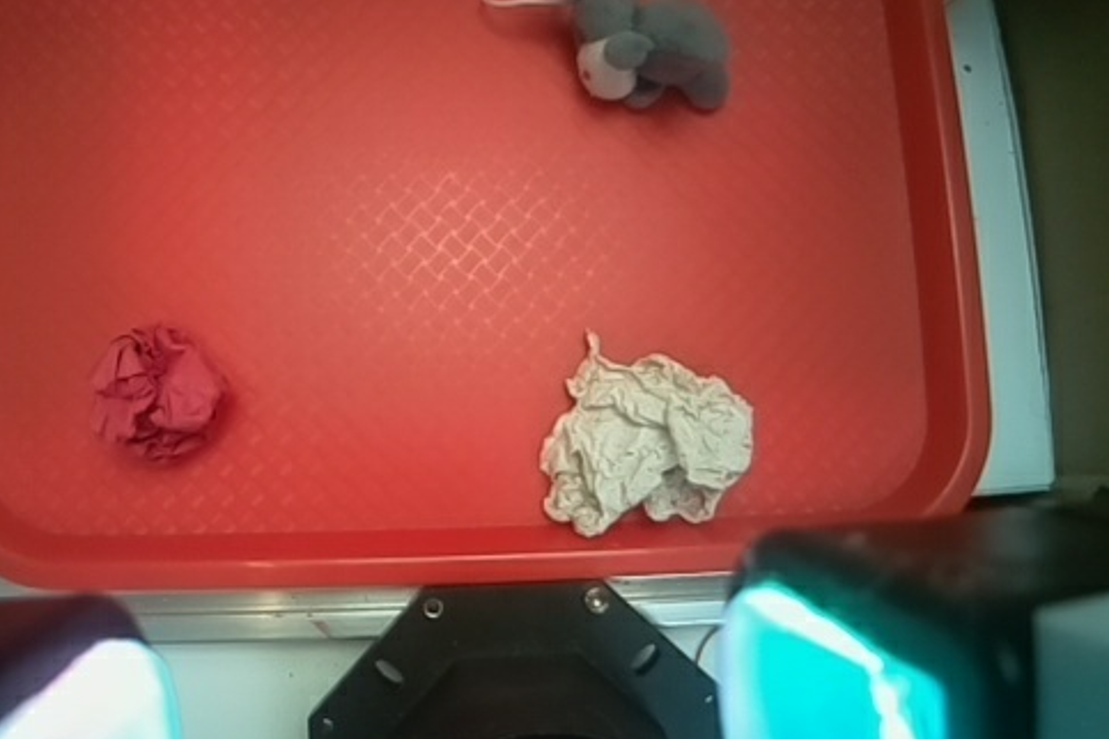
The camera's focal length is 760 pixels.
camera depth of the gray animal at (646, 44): 30.2cm
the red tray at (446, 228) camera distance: 31.7cm
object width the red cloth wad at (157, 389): 5.1cm
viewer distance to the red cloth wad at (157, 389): 29.6cm
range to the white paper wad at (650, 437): 30.0cm
